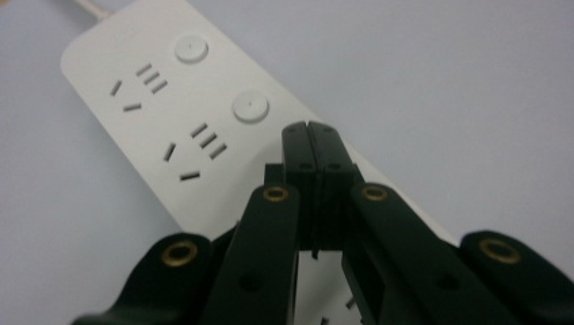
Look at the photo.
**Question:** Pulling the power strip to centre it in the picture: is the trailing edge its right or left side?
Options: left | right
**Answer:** left

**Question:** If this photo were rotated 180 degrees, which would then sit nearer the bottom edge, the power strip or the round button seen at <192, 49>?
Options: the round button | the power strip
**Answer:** the round button

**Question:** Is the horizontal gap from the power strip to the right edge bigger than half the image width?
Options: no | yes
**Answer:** yes

